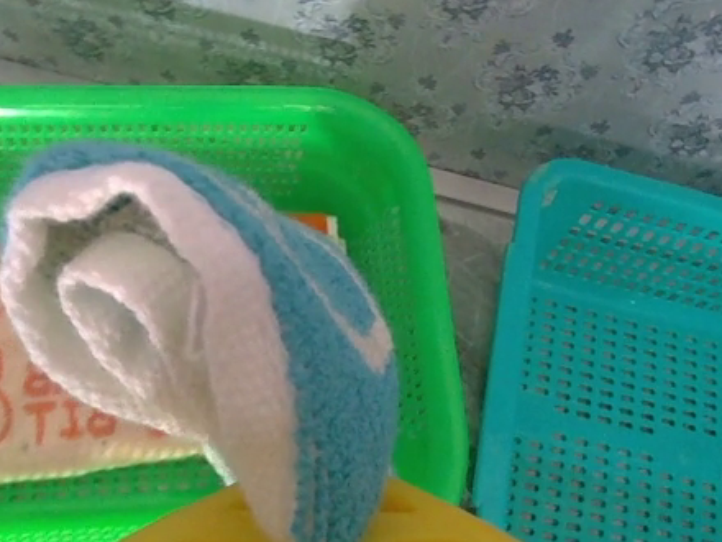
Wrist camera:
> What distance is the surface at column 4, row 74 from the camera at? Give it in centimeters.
45.9
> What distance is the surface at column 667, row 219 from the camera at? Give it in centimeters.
40.2
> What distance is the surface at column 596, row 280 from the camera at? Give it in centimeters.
46.5
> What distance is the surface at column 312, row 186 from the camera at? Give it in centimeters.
42.3
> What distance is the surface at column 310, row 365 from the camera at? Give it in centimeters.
6.5
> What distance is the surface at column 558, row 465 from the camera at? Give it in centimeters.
43.3
